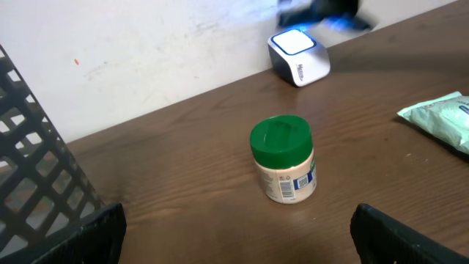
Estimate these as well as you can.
**Please check if the jar's width goes beyond 0.03 metres. Write 1 for yes and 0 for no.**
1

**How long would a straight line from the packet at (438,114) to the jar at (281,139) be? [m] Tell me briefly.**
Roughly 0.197 metres.

